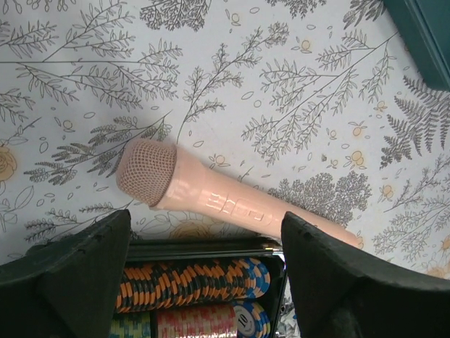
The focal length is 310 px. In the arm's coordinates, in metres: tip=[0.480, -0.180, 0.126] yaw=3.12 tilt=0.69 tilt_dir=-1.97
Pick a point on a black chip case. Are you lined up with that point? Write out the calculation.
Black chip case: at (203, 250)
Going straight down, the gripper lands at: (177, 184)
Offset right in the picture: about 0.023 m
Offset up in the picture: about -0.061 m
Picture right, in the arm's axes = (cos(yaw), sin(yaw)) = (cos(3.12), sin(3.12)) = (-1.000, 0.022)
Picture up, in the arm's axes = (-sin(yaw), cos(yaw)) = (-0.022, -1.000)
Move = offset right * picture right + offset up * picture up = 0.023 * (-1.000, 0.022) + (-0.061) * (-0.022, -1.000) = (-0.022, 0.062) m
Target = tip + move = (0.480, -0.180) + (-0.022, 0.062) = (0.458, -0.118) m
Distance to move = sqrt((-0.022)^2 + 0.062^2) = 0.066 m
Lined up (within 0.02 m)? 0.066 >= 0.02, so no
